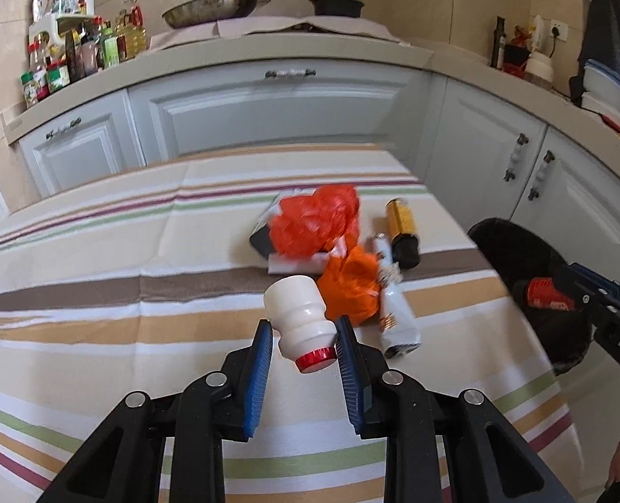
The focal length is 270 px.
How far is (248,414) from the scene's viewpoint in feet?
0.220

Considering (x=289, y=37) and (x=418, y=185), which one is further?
(x=289, y=37)

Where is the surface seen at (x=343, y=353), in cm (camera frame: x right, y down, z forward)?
(1.3, 3.8, 9.5)

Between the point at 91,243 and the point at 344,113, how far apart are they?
0.657m

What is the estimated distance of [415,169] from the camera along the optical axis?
2.764ft

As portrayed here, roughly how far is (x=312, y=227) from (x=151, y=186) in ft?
0.833

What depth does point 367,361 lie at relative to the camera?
0.286 ft

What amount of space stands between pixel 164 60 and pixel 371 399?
26.68 inches

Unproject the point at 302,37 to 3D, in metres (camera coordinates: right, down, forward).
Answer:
(-0.013, -0.491, 0.483)

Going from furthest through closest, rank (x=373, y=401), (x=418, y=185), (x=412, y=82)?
(x=412, y=82)
(x=418, y=185)
(x=373, y=401)

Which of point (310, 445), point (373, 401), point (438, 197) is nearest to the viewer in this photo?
point (373, 401)

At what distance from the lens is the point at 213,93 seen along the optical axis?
0.538 metres

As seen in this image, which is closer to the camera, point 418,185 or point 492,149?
point 418,185

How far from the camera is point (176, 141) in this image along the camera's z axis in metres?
0.592

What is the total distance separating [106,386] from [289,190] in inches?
9.97

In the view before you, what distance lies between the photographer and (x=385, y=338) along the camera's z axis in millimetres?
153

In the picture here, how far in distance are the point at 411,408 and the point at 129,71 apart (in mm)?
715

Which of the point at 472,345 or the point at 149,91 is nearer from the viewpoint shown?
the point at 472,345

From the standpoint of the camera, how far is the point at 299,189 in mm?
295

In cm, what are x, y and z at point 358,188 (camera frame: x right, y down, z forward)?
(5.5, -7.2, 30.1)

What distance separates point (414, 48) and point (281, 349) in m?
0.787

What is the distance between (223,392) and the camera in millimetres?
71

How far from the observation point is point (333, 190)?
222 mm
